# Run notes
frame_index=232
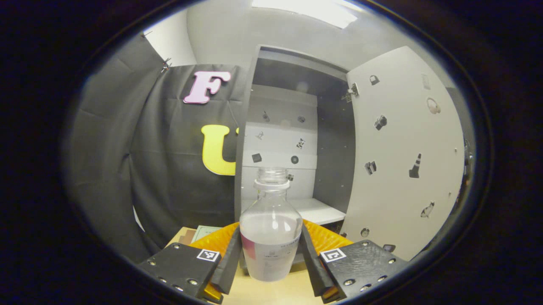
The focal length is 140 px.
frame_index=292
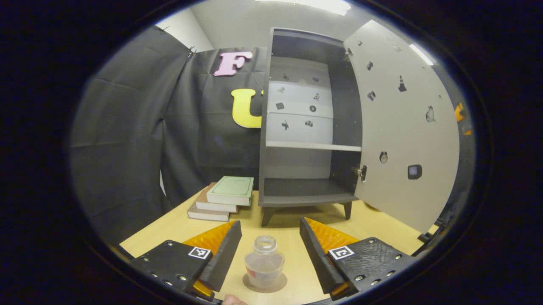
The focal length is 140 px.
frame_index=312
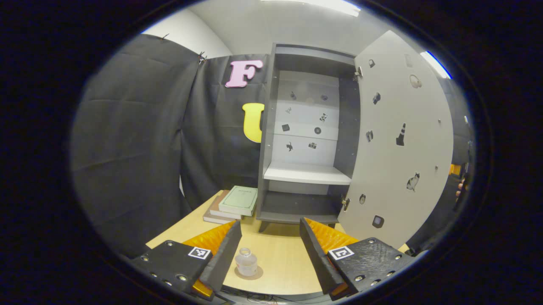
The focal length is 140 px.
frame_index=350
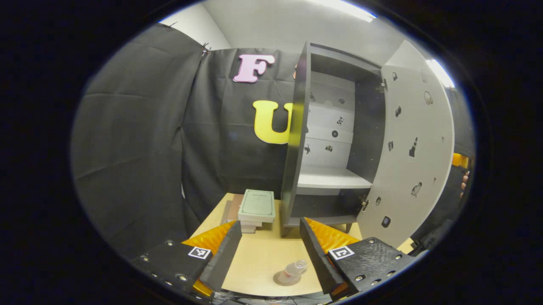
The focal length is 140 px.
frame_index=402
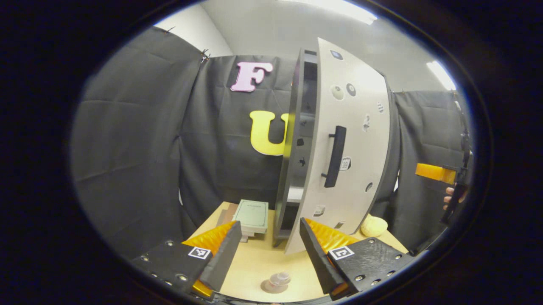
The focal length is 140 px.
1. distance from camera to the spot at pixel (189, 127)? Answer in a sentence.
The camera is separated from the spot at pixel (189, 127) by 857 mm.
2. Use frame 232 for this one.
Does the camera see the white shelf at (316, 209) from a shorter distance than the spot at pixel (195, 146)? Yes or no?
Yes
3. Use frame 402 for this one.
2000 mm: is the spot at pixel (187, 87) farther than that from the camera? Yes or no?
No
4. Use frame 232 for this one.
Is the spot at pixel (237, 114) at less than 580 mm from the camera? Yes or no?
No
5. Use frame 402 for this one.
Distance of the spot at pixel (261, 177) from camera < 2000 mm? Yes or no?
Yes
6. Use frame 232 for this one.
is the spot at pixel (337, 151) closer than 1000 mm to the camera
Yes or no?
Yes
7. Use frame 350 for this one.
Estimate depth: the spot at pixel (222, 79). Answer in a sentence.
The scene depth at the spot at pixel (222, 79) is 831 mm.
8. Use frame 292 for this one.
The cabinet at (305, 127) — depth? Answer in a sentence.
From the look of it, the cabinet at (305, 127) is 703 mm from the camera.
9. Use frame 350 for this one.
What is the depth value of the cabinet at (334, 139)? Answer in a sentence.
From the lens, the cabinet at (334, 139) is about 724 mm away.
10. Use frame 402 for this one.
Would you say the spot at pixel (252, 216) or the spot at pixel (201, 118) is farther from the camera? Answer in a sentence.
Measured from the camera, the farther of the spot at pixel (252, 216) and the spot at pixel (201, 118) is the spot at pixel (201, 118).
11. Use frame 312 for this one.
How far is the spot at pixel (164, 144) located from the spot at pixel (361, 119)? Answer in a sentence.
The real-world distance between the spot at pixel (164, 144) and the spot at pixel (361, 119) is approximately 1200 mm.
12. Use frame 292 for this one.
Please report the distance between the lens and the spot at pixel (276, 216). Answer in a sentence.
The camera is separated from the spot at pixel (276, 216) by 533 mm.
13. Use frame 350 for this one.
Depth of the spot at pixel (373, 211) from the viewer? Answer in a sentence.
Looking through the camera, the spot at pixel (373, 211) is about 398 mm away.
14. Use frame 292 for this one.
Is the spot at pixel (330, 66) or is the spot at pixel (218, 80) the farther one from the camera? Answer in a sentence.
Between the spot at pixel (218, 80) and the spot at pixel (330, 66), the one that lies farther from the camera is the spot at pixel (218, 80).
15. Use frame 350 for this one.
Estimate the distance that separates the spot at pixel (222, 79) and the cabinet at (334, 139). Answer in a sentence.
The straight-line distance between the spot at pixel (222, 79) and the cabinet at (334, 139) is 924 mm.
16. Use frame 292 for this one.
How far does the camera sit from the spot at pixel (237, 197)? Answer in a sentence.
Measured from the camera, the spot at pixel (237, 197) is 485 mm away.
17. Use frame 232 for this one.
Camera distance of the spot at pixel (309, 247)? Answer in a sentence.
The spot at pixel (309, 247) has a depth from the camera of 77 mm.
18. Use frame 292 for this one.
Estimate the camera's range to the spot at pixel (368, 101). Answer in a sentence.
From the lens, the spot at pixel (368, 101) is about 364 mm away.
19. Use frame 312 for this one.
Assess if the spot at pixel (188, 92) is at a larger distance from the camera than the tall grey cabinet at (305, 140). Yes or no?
Yes
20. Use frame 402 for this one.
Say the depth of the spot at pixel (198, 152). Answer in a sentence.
The distance between the lens and the spot at pixel (198, 152) is 885 mm.
